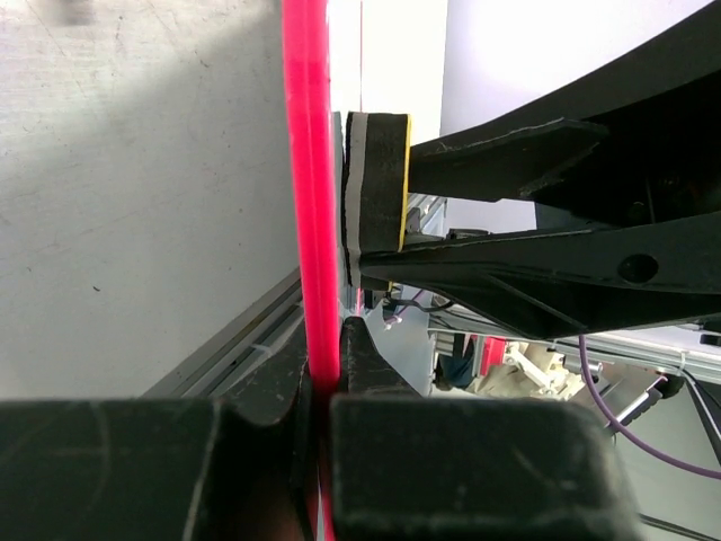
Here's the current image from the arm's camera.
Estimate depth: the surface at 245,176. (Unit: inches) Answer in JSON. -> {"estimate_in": 11.0}
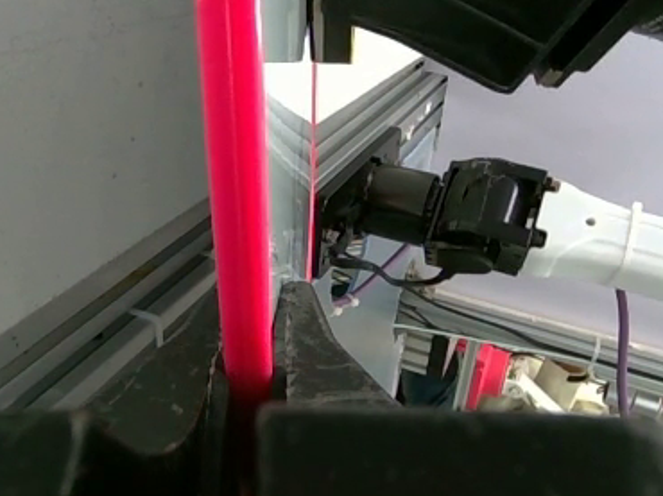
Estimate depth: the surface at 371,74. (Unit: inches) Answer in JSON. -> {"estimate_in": 21.9}
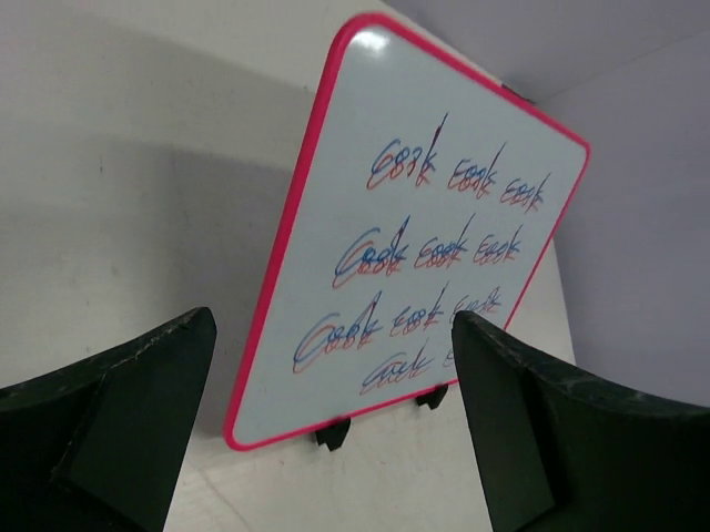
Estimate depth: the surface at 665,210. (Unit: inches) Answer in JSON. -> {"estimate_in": 29.4}
